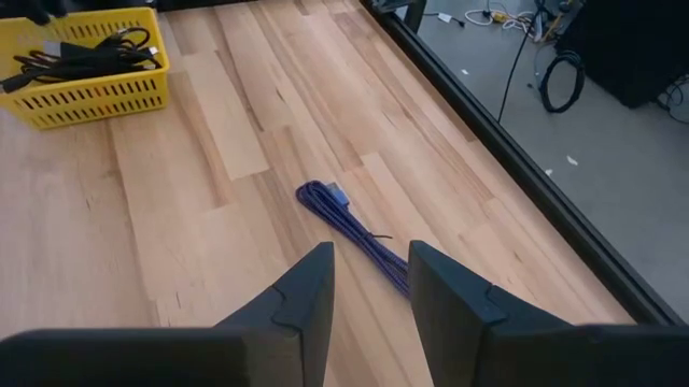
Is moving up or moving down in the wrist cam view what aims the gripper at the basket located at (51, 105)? up
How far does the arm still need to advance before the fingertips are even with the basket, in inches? 9
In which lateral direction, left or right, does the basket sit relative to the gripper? left
